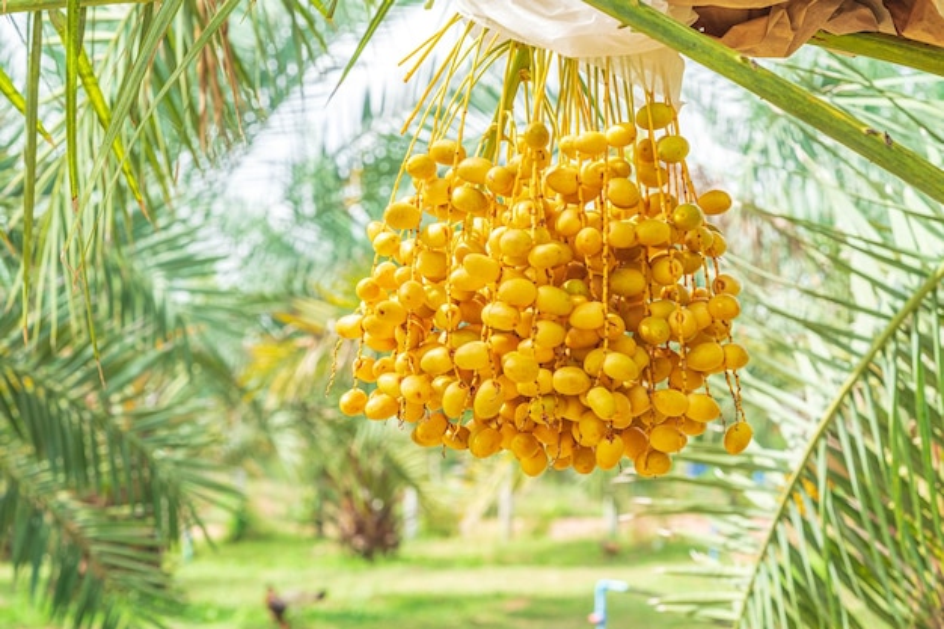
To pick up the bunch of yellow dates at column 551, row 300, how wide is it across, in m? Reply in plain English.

I'd estimate 0.35 m.

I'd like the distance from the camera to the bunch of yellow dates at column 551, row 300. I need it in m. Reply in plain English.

I'd estimate 1.41 m.

